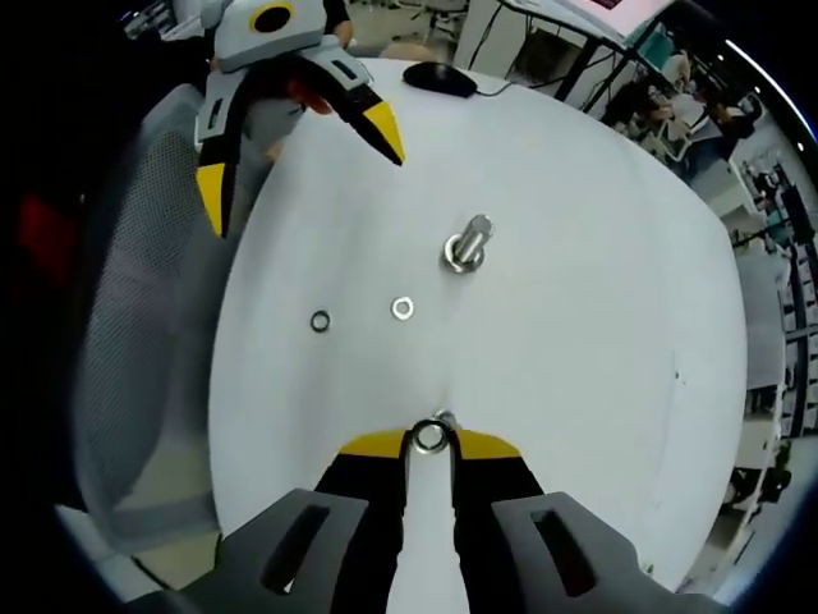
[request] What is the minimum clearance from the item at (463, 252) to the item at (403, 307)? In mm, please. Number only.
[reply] 43
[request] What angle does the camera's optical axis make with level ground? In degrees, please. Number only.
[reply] 77
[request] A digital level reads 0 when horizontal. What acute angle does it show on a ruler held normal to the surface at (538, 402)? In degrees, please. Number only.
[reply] 90
